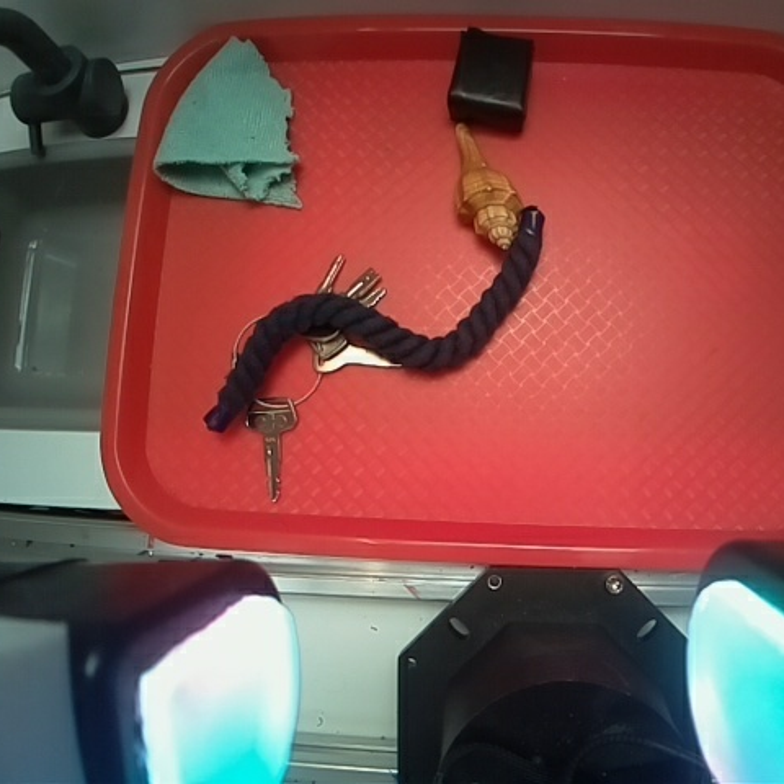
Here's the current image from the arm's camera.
The black box measures 4.3 cm across.
The real-world distance between the blue cloth at (x=226, y=131) and the black box at (x=490, y=79) is approximately 15.1 cm.
